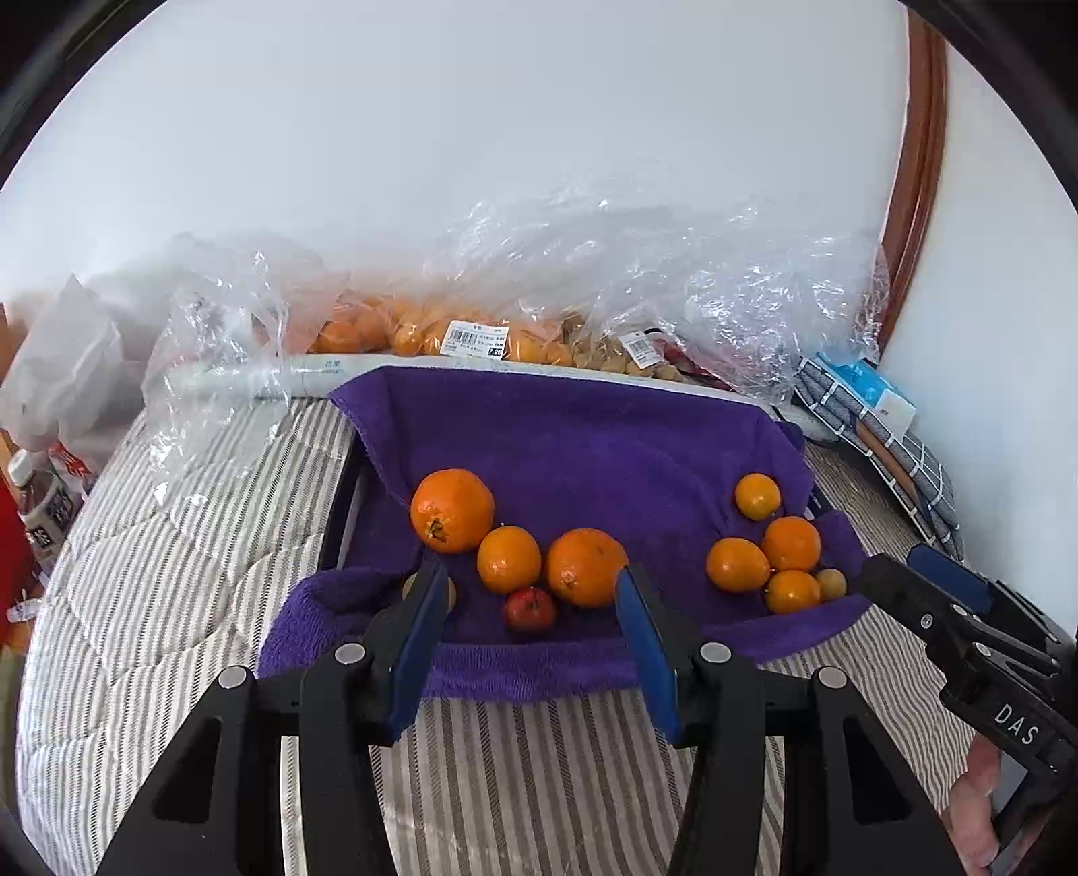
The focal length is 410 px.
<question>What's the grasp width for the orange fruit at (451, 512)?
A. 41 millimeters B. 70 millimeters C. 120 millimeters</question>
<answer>A. 41 millimeters</answer>
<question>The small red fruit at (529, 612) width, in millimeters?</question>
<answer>24 millimeters</answer>
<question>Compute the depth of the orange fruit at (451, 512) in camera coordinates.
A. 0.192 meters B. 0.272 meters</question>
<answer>A. 0.192 meters</answer>
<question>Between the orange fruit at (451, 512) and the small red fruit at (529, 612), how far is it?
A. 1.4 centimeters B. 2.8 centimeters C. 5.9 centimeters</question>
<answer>C. 5.9 centimeters</answer>
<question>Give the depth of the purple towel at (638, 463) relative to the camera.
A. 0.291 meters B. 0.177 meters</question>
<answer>A. 0.291 meters</answer>
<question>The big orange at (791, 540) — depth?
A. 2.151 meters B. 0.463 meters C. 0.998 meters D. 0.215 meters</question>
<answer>D. 0.215 meters</answer>
